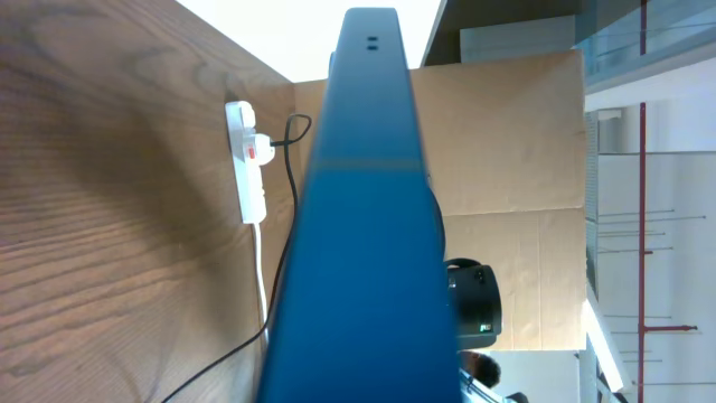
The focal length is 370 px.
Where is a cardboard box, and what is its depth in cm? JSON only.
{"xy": [500, 108], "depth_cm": 94.1}
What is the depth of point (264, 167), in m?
0.76
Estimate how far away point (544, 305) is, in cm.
100.0
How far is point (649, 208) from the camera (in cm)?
287.0
